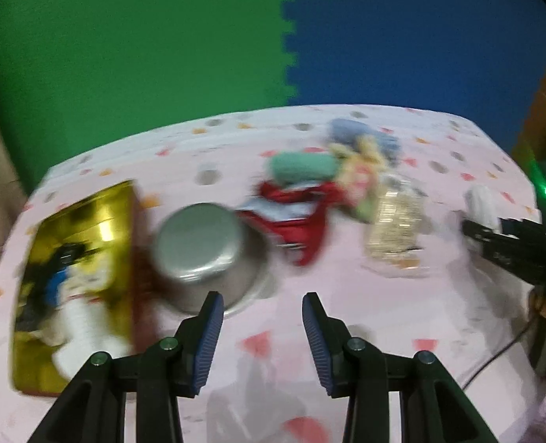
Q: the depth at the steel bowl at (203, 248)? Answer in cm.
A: 19.2 cm
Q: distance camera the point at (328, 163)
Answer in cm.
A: 25.1 cm
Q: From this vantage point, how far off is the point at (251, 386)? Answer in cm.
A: 15.0 cm
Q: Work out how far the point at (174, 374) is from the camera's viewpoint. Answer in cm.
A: 6.2 cm
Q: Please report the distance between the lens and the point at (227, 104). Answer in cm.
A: 45.6 cm
